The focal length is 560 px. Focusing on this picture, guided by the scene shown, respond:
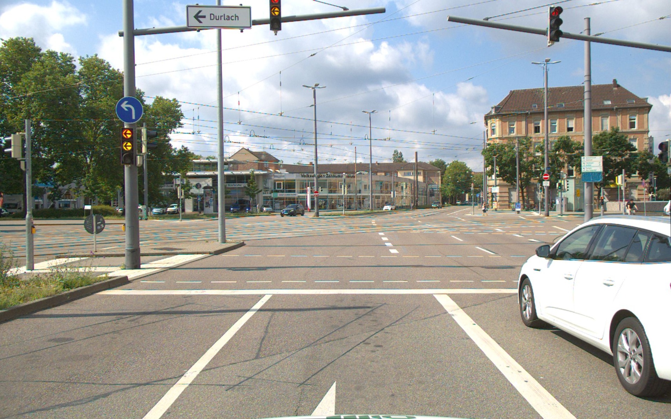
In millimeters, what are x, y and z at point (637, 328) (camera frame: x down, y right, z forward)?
(980, 2485, 4721)

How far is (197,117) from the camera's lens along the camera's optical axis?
32497 mm

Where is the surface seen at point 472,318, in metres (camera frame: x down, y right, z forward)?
(1.47, 1.81, 7.77)

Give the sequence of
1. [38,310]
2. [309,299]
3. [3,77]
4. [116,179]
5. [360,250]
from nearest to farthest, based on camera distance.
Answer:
[38,310]
[309,299]
[360,250]
[3,77]
[116,179]

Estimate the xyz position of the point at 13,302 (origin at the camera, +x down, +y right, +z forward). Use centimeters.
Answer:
(127, -452, 780)

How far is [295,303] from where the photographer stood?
8.79 metres

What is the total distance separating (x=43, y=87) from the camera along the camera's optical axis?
59.4 meters

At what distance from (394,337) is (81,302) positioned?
17.0 feet

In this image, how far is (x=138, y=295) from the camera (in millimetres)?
9546

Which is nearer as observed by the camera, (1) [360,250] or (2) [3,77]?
(1) [360,250]

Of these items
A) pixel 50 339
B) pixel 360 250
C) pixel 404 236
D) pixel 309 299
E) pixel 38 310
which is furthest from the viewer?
pixel 404 236

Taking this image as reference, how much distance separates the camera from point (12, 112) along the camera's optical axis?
63.0m

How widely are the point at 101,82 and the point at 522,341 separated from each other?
257 ft

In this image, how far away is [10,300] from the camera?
26.0 ft

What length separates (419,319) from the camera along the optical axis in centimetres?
777

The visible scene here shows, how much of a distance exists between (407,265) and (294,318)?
7.50m

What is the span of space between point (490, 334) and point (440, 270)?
6.64 metres

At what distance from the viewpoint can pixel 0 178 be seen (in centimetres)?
5811

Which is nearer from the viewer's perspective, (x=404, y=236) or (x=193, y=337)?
(x=193, y=337)

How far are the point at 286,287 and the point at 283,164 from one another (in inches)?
2087

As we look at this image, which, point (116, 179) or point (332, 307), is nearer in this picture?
point (332, 307)

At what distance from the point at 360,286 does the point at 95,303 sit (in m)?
4.65

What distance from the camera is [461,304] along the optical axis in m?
8.96
